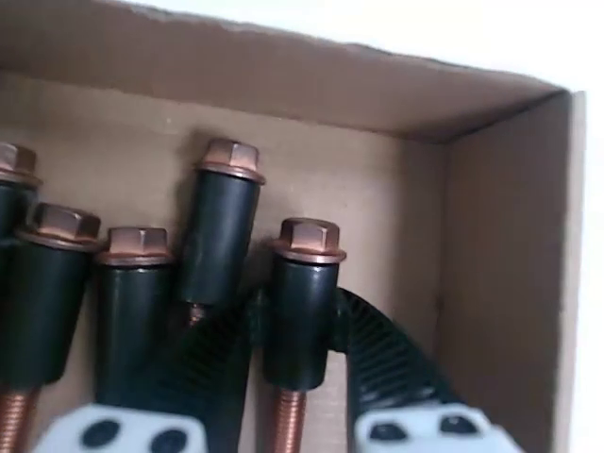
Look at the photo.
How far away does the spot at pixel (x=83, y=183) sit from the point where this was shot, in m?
0.112m
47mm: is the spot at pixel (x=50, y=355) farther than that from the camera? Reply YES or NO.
YES
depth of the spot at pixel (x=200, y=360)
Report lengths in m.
0.092m
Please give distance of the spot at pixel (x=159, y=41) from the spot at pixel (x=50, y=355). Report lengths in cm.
7.4cm
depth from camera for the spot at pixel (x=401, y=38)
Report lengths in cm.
8.3cm
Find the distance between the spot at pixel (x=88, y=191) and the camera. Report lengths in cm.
11.2cm
